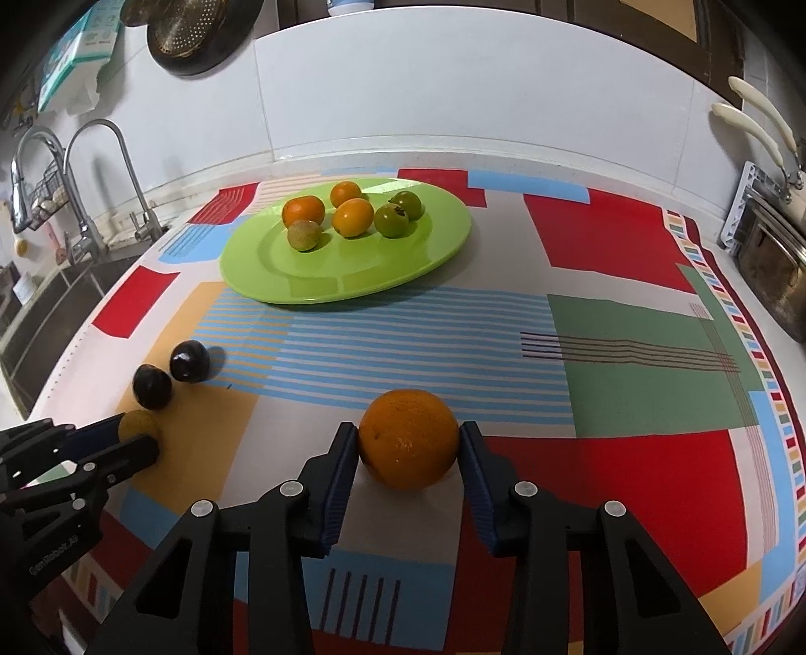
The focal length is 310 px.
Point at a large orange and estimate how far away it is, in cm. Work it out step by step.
Location: (407, 431)
Opposite edges: (358, 439), (459, 439)
Apparent span = 459 − 358 = 101 px
True span ≈ 3.6 cm
Distance = focal length × true span ÷ apparent span = 310 × 3.6 ÷ 101 = 11.0 cm
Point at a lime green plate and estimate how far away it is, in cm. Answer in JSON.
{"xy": [261, 267], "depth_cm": 22.4}
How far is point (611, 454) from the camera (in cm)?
12.4
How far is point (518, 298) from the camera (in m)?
0.20
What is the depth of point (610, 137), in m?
0.27
